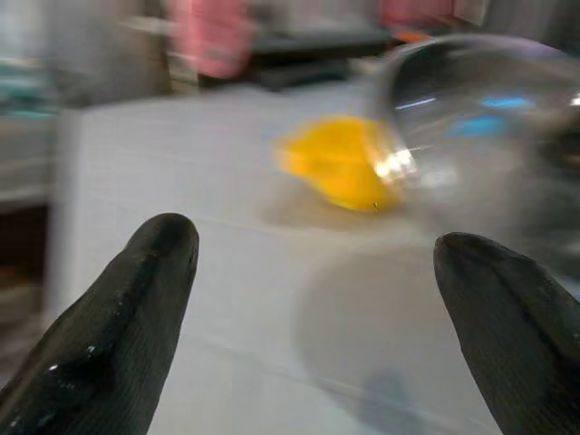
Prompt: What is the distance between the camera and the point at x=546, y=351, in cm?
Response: Depth: 6.0 cm.

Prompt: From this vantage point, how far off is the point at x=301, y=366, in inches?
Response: I'd estimate 7.1 in.

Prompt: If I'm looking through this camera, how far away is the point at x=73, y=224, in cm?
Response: Maybe 30.7 cm.

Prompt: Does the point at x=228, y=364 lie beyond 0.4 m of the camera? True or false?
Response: false

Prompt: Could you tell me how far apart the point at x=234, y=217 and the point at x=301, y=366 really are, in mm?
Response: Best guess: 152 mm.

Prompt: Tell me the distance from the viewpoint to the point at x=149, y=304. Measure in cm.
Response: I'd estimate 6.7 cm.

